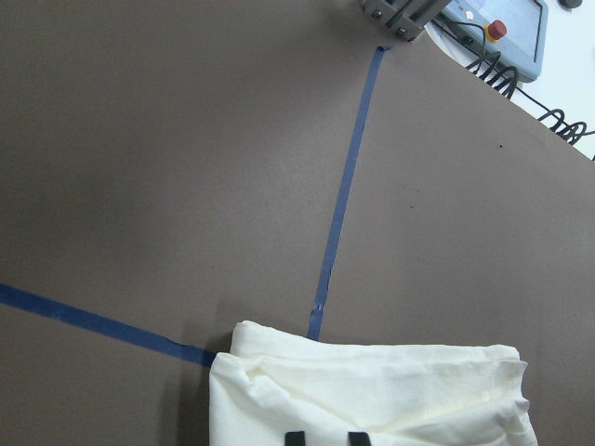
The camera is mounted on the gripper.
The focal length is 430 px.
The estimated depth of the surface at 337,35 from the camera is 16.7 in.
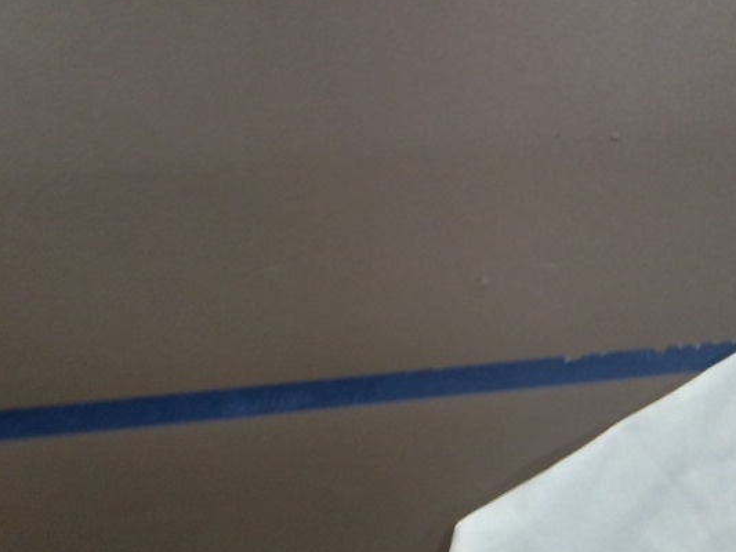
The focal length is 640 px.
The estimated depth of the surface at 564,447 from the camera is 8.5 in.
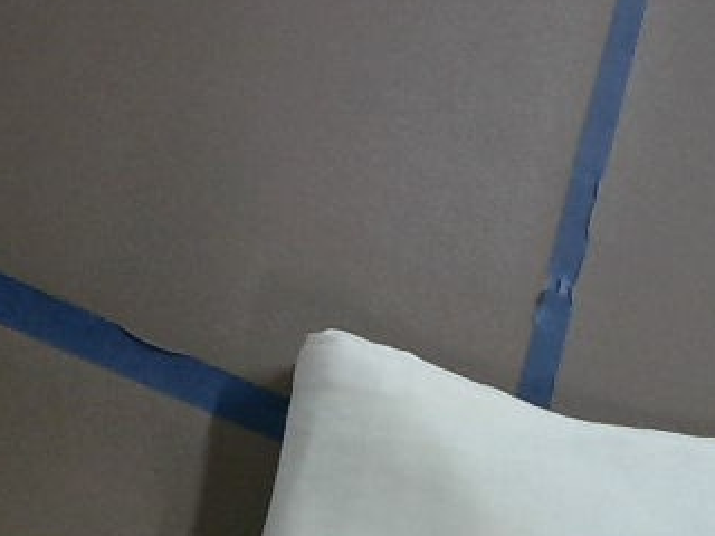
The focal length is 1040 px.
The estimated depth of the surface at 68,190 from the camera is 9.3 in.
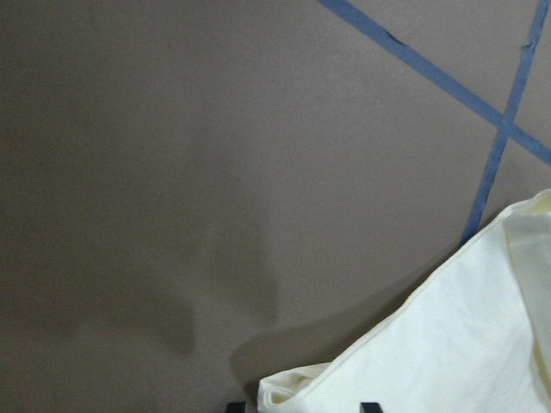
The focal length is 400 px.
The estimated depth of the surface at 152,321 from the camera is 7.0 in.
